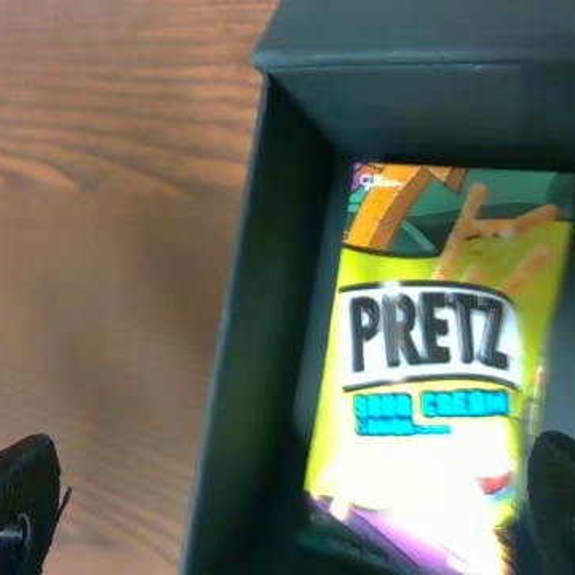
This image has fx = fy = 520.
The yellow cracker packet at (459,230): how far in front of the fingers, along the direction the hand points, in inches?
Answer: About 4.1 inches along the axis.
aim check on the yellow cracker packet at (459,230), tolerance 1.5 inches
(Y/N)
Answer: N
